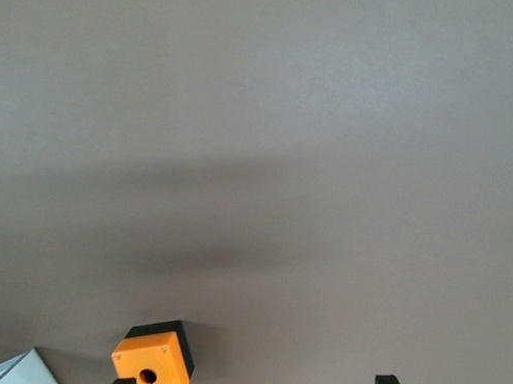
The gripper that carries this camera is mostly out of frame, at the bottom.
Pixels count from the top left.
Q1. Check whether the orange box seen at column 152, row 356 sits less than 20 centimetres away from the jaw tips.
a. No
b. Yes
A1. a

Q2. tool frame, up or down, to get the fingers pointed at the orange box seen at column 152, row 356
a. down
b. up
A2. a

